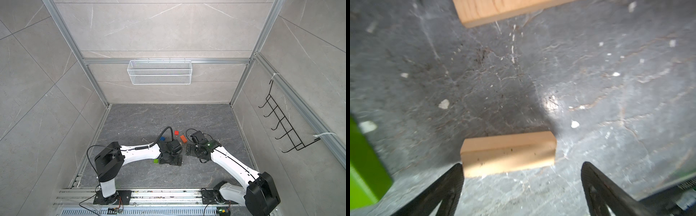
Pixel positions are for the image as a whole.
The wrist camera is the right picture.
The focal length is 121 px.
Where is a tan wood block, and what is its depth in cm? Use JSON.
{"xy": [508, 153], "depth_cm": 9.4}
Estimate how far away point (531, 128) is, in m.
0.11
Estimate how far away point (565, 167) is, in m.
0.13
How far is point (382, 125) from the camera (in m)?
0.08
